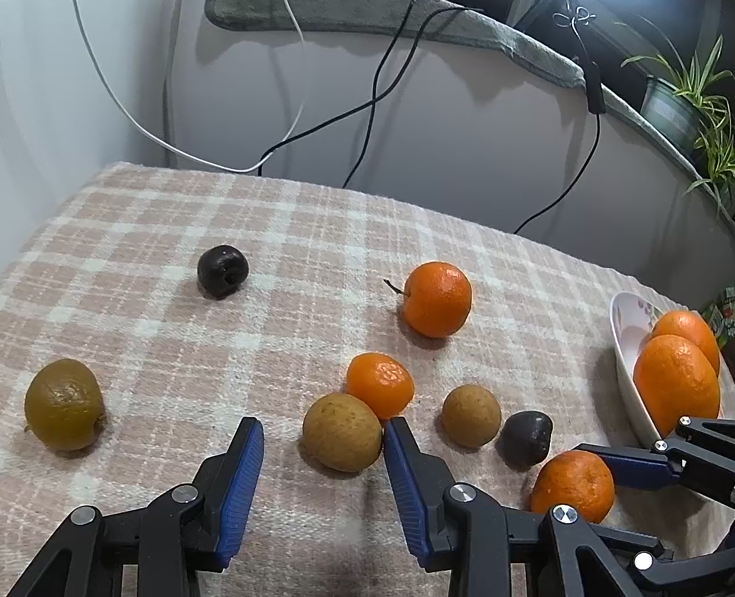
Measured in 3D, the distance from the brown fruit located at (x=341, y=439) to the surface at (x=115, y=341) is 0.107m.
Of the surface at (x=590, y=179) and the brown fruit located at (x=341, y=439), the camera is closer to the brown fruit located at (x=341, y=439).
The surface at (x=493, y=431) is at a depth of 0.132m.
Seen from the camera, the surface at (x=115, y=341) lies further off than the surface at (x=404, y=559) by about 0.027m.
